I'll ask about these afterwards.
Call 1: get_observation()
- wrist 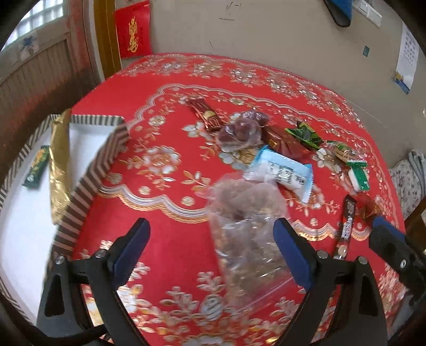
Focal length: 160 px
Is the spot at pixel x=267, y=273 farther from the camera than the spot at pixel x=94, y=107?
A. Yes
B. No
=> B
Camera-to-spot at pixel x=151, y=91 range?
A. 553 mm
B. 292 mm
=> B
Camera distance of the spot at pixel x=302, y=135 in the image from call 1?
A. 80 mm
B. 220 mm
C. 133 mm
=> B
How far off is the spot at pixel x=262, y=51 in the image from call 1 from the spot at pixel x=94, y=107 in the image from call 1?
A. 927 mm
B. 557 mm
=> B
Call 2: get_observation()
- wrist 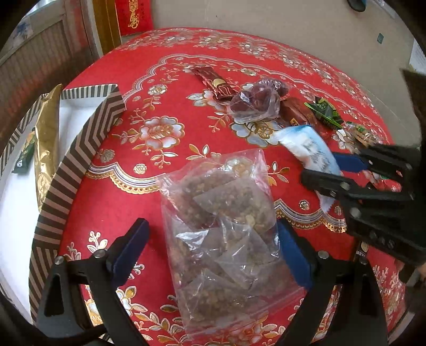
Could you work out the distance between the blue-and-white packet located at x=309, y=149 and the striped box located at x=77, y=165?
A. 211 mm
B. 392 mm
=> A
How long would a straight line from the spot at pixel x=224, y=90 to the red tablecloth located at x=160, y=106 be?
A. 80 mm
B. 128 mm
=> A
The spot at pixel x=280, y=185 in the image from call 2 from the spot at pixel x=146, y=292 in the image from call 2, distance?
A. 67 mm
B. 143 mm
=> B
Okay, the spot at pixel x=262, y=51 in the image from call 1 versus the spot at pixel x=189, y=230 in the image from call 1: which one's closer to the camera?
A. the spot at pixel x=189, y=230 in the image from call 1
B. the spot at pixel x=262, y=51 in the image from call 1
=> A
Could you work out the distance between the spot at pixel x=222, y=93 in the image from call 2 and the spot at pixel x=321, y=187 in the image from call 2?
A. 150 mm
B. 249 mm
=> A
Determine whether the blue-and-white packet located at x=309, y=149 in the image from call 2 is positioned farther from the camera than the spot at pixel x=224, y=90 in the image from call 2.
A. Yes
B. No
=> B
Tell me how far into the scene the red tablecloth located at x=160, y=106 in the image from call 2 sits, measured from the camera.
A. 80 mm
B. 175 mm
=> B
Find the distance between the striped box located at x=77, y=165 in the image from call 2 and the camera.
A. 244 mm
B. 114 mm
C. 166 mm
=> B
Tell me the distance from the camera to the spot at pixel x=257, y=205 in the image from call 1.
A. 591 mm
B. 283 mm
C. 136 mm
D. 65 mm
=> C
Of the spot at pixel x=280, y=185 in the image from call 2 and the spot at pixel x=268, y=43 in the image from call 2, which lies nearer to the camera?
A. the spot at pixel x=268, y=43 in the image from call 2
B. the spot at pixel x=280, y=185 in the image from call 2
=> B
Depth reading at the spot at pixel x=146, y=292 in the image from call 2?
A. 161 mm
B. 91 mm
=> B
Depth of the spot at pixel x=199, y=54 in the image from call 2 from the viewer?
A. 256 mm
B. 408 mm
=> A
